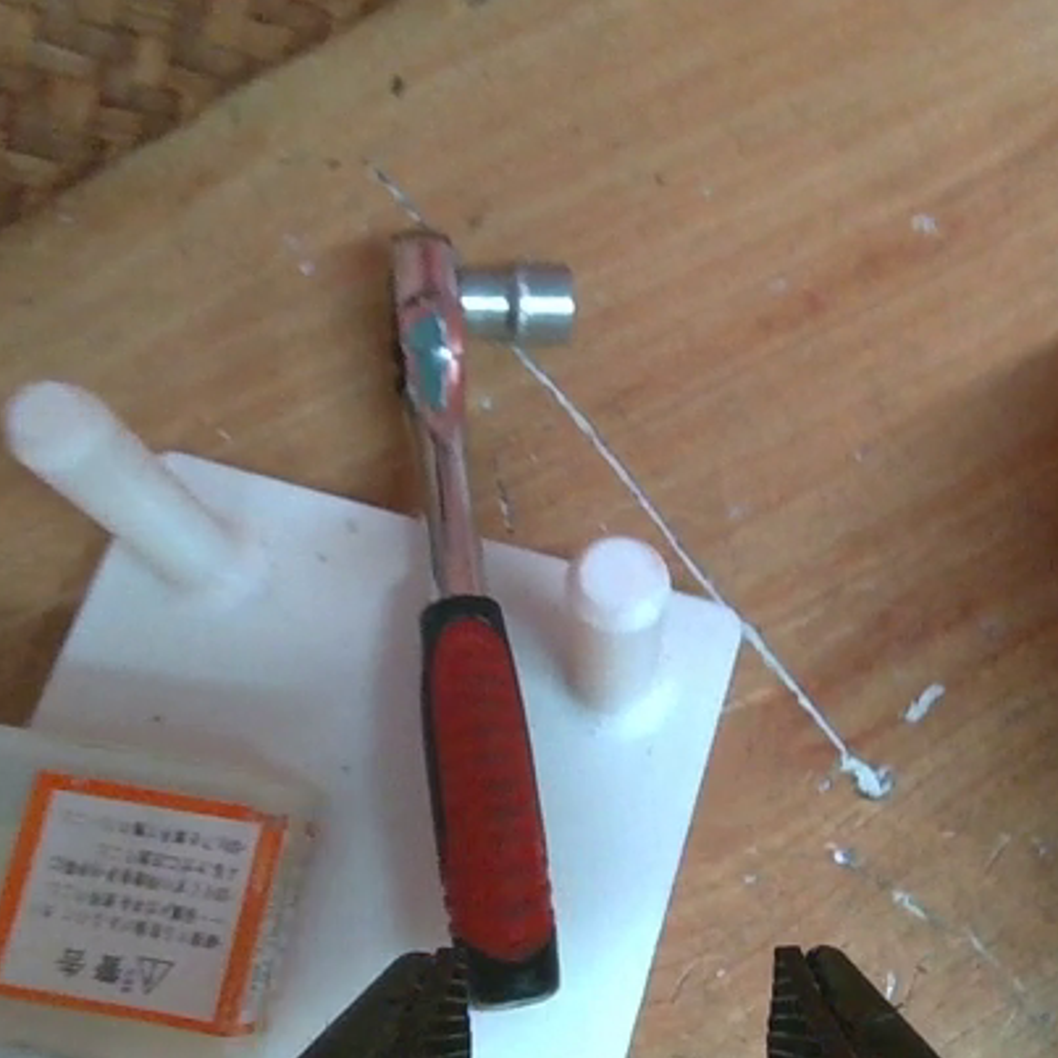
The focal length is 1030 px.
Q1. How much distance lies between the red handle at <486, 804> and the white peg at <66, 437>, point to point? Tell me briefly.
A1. About 79 millimetres, straight-line.

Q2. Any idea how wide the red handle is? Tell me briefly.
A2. 16 millimetres

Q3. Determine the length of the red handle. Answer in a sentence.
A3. It comes to about 66 millimetres.

